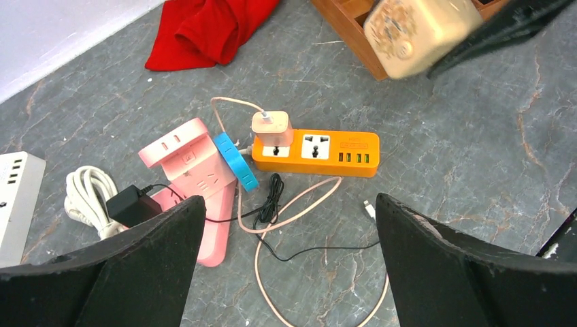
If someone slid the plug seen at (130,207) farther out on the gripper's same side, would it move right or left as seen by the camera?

Left

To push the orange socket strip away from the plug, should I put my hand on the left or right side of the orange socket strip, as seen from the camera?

Left

